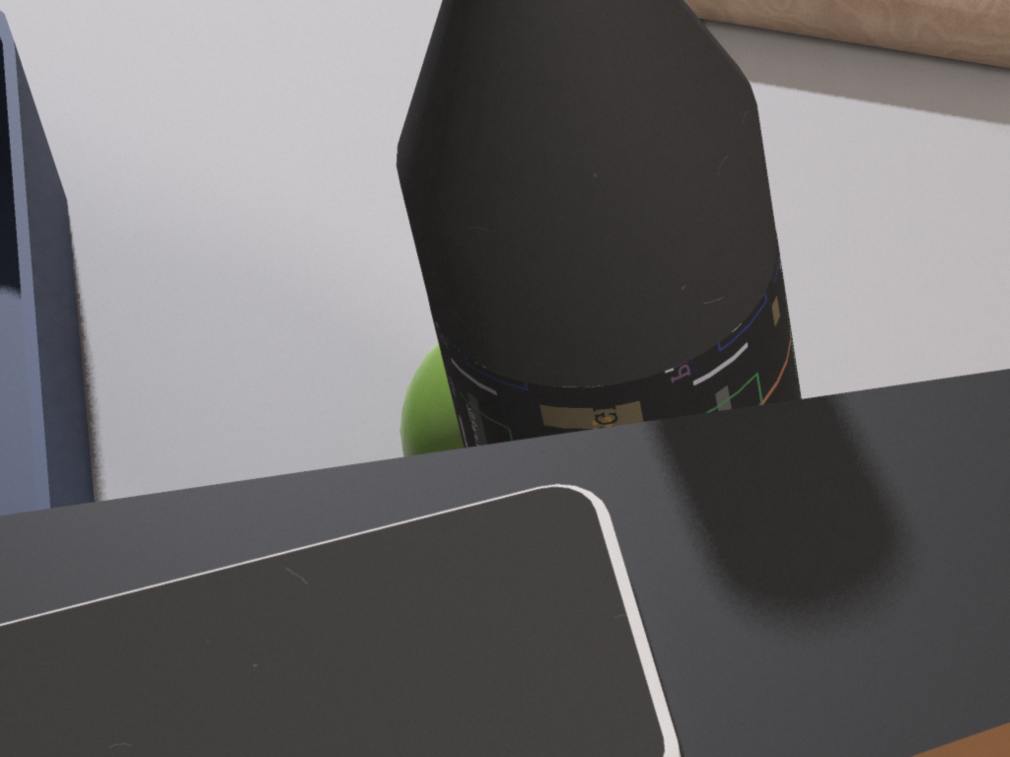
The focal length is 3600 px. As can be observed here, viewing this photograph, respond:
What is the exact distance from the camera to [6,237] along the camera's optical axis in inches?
40.86

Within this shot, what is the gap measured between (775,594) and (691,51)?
15.8 cm

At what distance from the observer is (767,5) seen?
1.035 metres

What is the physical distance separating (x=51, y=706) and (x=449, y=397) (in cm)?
30.2

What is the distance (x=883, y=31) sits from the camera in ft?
3.354

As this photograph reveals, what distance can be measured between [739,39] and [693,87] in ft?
1.100

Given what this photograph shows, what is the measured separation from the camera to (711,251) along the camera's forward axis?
731 millimetres

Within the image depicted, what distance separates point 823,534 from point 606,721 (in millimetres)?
57

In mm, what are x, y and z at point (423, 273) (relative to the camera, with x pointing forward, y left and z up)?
(758, 17, 22)

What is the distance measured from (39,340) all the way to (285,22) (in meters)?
0.204

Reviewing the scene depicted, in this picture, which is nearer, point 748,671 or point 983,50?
point 748,671

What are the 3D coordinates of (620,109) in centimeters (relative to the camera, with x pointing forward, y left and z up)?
(71.0, -2.3, 5.3)

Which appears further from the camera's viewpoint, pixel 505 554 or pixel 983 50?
pixel 983 50

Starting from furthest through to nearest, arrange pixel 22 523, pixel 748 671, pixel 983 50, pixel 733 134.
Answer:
pixel 983 50 → pixel 733 134 → pixel 22 523 → pixel 748 671

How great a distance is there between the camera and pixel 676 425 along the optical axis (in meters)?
0.634

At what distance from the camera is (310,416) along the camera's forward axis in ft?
3.179

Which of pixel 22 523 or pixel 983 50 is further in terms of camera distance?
pixel 983 50

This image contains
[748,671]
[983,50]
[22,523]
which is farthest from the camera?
[983,50]

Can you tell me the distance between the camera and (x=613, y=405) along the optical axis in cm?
74.8

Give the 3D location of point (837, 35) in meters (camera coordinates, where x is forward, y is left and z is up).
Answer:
(1.033, -0.095, 0.098)

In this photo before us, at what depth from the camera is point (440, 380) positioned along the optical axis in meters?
0.895

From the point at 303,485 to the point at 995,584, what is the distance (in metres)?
0.125

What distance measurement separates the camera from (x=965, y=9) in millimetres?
1009
